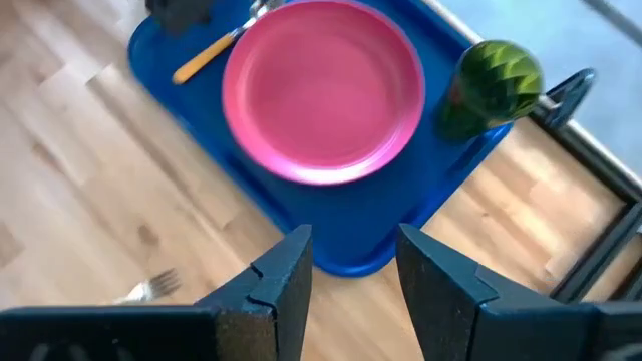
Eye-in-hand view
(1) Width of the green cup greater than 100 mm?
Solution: No.
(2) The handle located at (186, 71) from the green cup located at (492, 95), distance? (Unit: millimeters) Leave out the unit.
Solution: 384
